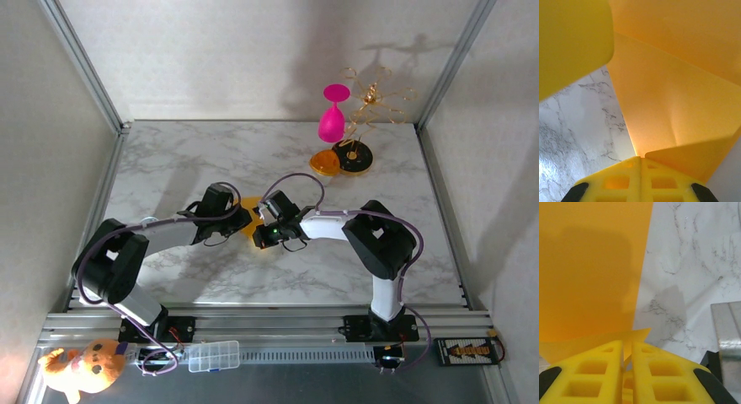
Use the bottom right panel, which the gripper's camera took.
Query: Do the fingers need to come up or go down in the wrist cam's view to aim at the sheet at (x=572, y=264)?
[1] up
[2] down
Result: [1]
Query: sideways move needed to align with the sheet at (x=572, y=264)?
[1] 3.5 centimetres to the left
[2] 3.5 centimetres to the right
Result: [1]
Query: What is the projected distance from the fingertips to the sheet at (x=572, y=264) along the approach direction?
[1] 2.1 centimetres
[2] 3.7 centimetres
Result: [2]
